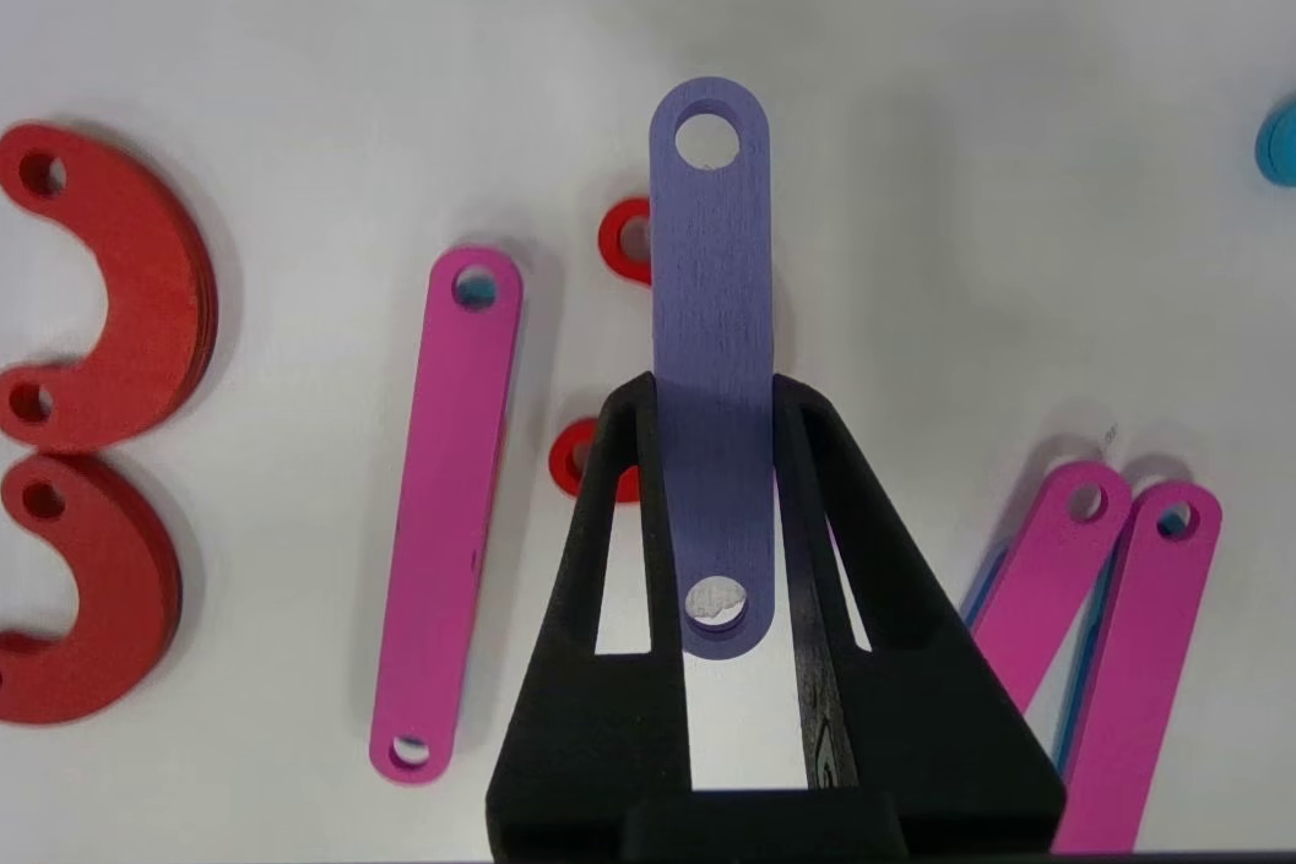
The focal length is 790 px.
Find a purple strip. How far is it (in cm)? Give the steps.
Location: (708, 204)
Opposite edges: (654, 369), (773, 367)
Span in pixels = sqrt((773 - 654)**2 + (369 - 367)**2) = 119 px
Physical span ~ 1.8 cm
Distance = focal length * physical span / span in pixels = 790 * 1.8 / 119 = 11.9 cm
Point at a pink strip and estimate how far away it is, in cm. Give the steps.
Location: (467, 335)
Opposite edges: (405, 783), (481, 248)
Span in pixels = sqrt((481 - 405)**2 + (783 - 248)**2) = 540 px
Physical span ~ 12.9 cm
Distance = focal length * physical span / span in pixels = 790 * 12.9 / 540 = 18.9 cm
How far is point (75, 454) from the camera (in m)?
0.18
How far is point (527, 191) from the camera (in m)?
0.17
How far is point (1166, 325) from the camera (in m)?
0.18
